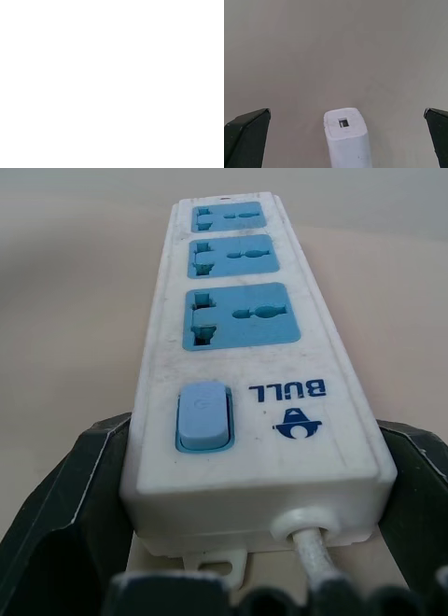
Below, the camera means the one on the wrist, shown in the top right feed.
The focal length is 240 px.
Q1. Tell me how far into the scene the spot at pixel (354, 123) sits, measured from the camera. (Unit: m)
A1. around 0.126 metres

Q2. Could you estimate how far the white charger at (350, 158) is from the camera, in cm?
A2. around 12.3 centimetres

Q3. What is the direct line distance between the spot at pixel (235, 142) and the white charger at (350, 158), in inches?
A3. around 2.8 inches

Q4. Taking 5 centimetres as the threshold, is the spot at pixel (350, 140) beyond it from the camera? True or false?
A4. true

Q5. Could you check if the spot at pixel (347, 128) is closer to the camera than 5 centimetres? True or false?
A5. false

